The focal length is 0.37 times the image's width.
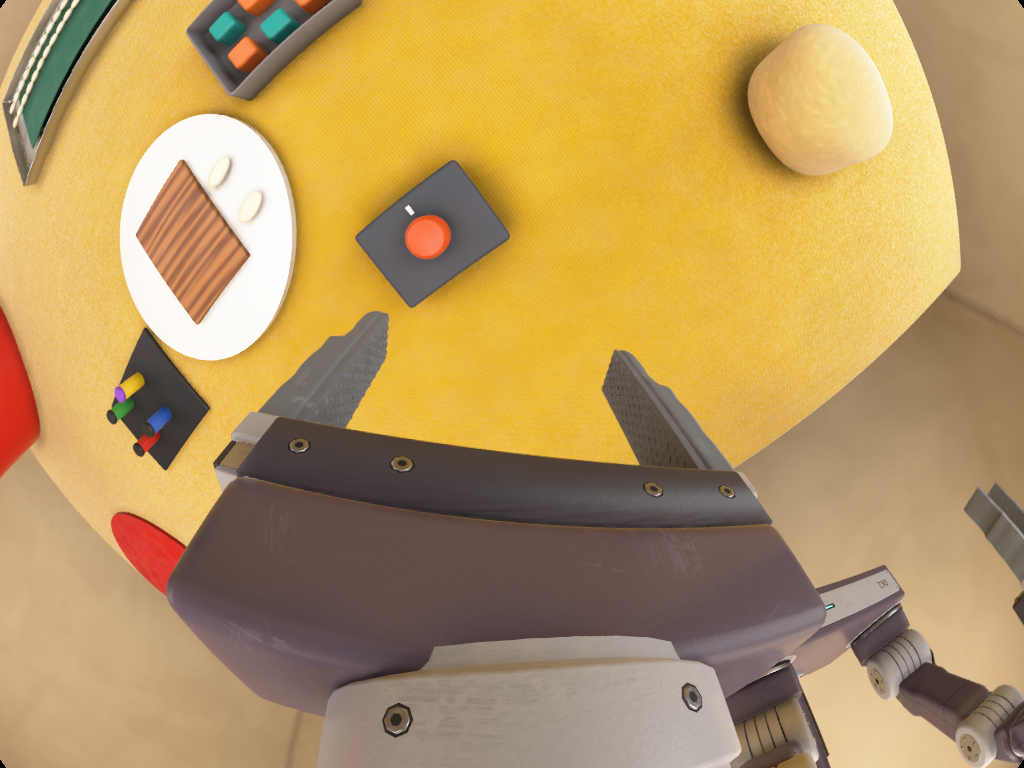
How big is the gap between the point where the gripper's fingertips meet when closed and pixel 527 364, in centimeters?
29.0

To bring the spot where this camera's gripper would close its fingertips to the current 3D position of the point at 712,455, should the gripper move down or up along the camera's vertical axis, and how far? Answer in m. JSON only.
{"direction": "down", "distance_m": 0.038}

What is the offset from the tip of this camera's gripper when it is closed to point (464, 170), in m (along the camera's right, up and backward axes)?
(-0.045, 0.213, -0.179)

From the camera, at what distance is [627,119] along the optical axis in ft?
1.118

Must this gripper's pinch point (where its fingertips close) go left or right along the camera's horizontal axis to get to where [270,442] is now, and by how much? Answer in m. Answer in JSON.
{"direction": "left", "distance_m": 0.041}

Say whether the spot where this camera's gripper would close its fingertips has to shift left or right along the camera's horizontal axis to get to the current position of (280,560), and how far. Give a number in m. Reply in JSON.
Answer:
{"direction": "left", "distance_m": 0.026}

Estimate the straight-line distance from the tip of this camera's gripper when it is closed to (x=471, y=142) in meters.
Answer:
0.295

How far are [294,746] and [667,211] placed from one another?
3187 millimetres

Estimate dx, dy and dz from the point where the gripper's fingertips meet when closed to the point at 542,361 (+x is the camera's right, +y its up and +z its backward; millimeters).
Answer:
(43, 13, -288)

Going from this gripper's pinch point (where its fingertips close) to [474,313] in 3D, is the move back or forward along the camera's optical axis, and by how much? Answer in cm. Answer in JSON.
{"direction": "forward", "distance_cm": 25.5}

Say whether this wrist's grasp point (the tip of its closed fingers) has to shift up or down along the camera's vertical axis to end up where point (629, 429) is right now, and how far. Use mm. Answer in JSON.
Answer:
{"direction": "down", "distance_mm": 35}

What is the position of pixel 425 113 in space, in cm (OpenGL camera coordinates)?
(-9.2, 28.9, -33.1)

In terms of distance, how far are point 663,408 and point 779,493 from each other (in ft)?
5.311

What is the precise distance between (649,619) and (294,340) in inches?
19.88

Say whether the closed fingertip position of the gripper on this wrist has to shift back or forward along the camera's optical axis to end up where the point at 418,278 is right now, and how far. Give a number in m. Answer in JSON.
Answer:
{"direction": "forward", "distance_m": 0.188}

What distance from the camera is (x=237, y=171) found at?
0.320 m

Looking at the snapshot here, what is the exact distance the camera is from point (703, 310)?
1.475 ft

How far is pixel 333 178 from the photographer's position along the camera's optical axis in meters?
0.355

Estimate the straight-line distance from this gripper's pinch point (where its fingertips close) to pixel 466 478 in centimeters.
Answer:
12.2

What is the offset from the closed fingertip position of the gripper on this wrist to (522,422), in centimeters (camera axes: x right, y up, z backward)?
(2.0, -6.7, -32.7)
